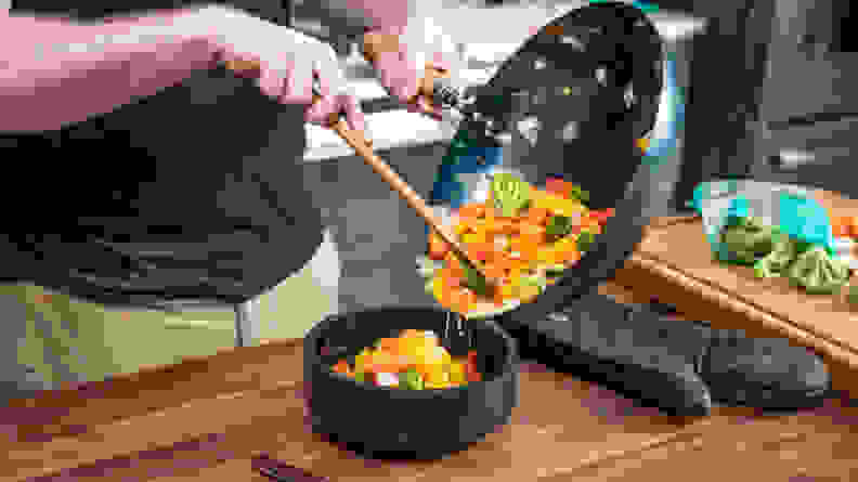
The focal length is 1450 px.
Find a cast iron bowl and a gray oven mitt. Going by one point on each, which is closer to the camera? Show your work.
Cast iron bowl: pixel (398, 406), depth ≈ 104.7 cm
Gray oven mitt: pixel (673, 359), depth ≈ 117.6 cm
Depths: 104.7 < 117.6
Closer: cast iron bowl
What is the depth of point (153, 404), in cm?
115.4
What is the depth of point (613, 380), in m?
1.178
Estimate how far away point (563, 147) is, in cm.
122.1
